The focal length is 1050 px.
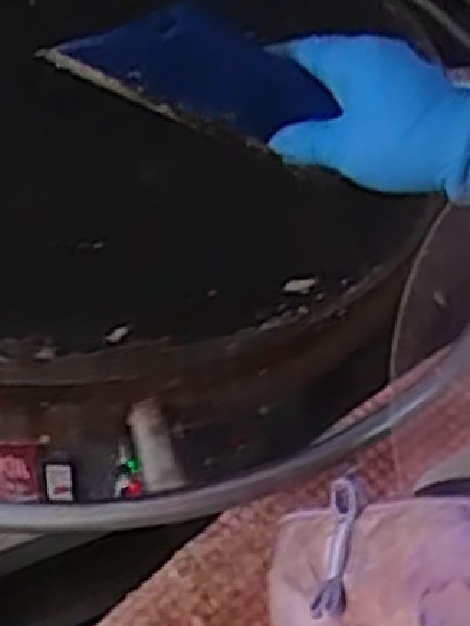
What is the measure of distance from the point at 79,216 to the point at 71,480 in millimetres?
189

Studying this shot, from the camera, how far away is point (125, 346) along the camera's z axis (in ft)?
2.075

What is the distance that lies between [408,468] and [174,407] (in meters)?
0.177

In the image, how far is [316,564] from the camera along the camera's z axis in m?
0.310

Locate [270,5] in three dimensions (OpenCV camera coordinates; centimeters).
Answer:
(2.8, -25.0, 88.1)

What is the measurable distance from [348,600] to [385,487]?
42.8cm

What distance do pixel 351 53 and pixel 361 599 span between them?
318mm

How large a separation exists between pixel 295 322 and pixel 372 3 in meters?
0.372

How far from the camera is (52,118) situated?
0.779m

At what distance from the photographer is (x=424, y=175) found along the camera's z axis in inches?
20.37

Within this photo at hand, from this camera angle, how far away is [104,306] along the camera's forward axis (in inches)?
25.66

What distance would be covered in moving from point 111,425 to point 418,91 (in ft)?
0.913

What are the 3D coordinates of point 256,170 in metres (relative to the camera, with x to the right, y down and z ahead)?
(0.014, -0.095, 0.718)

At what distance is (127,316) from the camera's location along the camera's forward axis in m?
0.647

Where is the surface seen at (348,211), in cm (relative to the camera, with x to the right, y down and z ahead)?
(7.4, -6.6, 71.0)

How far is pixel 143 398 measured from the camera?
2.092 ft

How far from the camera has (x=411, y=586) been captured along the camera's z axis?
0.885 feet

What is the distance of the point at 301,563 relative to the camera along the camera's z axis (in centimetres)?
31.8
